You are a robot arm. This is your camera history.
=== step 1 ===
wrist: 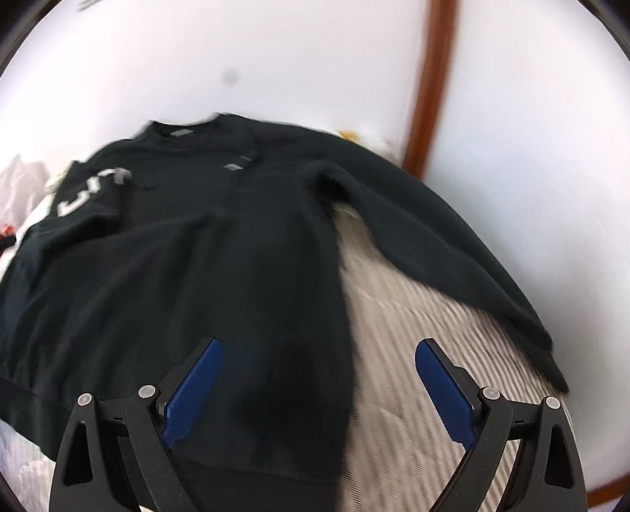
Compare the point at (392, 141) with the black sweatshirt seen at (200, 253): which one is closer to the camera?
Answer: The black sweatshirt seen at (200, 253).
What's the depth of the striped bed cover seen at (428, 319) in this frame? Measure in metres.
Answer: 0.207 m.
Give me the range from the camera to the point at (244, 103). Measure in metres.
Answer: 0.470 m.
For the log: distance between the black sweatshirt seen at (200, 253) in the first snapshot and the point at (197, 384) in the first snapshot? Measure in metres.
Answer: 0.173 m.
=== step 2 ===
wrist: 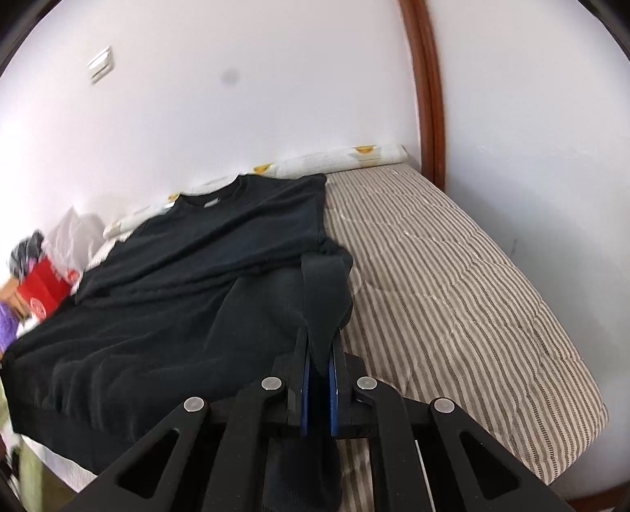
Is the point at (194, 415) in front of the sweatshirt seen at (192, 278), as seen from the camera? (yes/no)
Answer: Yes.
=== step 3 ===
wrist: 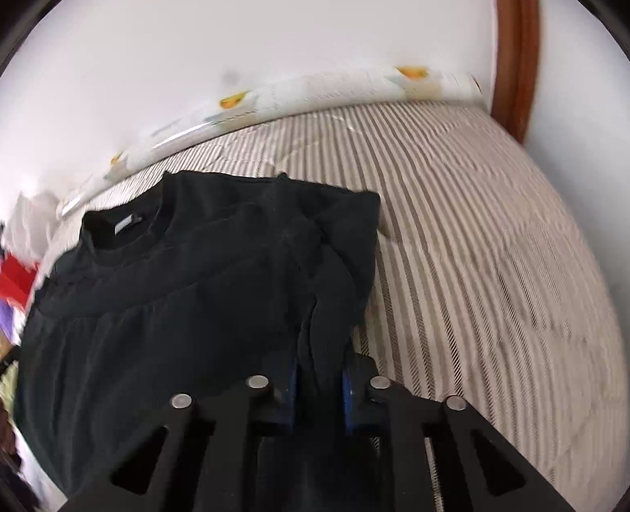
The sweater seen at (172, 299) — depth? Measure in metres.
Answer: 0.146 m.
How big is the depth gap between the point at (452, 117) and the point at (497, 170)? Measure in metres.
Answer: 0.063 m.
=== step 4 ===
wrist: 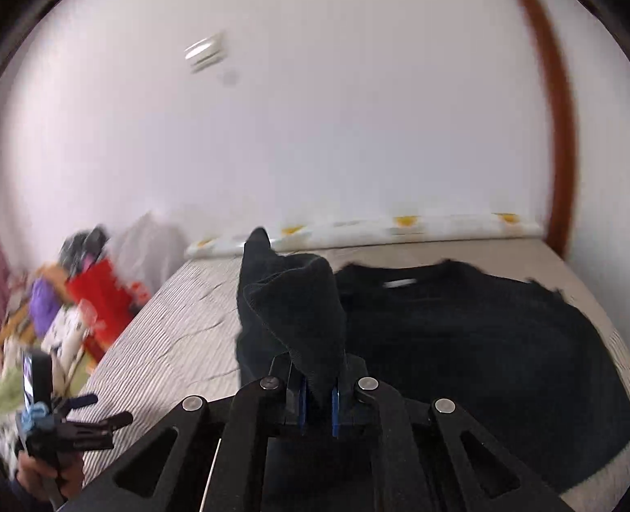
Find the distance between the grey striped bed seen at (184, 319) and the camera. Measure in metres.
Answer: 0.409 m.
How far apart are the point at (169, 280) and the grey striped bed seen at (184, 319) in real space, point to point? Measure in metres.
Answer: 0.201 m.
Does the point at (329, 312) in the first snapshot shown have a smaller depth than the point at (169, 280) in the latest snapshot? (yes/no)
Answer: Yes.
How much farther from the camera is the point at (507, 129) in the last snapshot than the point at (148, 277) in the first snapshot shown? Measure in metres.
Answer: 0.171 m.
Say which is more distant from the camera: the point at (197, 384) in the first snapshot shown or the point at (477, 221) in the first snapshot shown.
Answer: The point at (477, 221) in the first snapshot shown.
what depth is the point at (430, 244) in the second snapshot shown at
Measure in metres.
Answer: 0.320 m.
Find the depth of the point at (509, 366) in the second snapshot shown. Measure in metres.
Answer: 0.164 m.
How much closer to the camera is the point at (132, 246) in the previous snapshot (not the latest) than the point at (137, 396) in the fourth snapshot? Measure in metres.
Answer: 0.071 m.
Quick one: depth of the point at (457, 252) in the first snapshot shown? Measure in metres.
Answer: 0.250 m.
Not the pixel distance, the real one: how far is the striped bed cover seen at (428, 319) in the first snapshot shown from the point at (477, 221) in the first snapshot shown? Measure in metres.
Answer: 0.340 m.
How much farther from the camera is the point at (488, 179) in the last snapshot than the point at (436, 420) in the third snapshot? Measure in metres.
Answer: 0.384 m.
